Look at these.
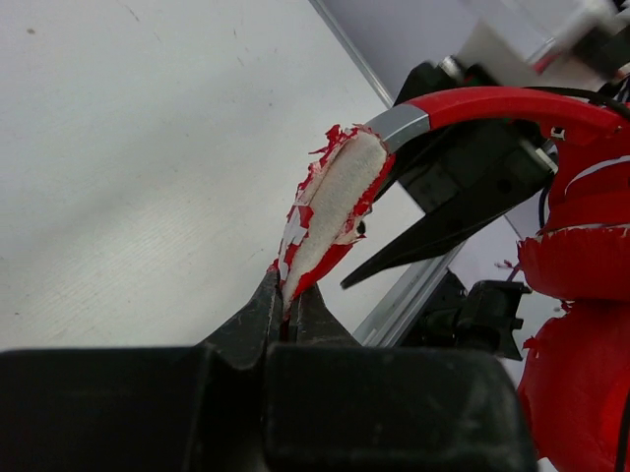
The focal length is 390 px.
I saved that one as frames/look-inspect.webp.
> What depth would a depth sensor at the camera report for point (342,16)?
659 millimetres
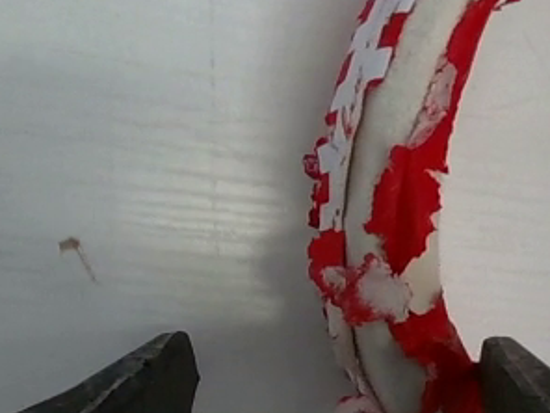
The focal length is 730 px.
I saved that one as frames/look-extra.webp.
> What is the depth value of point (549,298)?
178 millimetres
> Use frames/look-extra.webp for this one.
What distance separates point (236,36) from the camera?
158 millimetres
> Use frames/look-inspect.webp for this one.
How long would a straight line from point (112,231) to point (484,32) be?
356 millimetres
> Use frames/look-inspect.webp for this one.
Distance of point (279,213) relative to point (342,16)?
405 millimetres
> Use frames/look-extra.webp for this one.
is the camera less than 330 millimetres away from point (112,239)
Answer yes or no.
yes
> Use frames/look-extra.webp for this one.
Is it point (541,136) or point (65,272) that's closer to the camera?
point (65,272)
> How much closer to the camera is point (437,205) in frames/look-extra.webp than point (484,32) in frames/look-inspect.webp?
42 millimetres
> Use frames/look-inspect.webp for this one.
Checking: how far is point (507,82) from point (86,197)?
372 millimetres
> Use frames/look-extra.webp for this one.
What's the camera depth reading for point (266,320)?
159 millimetres
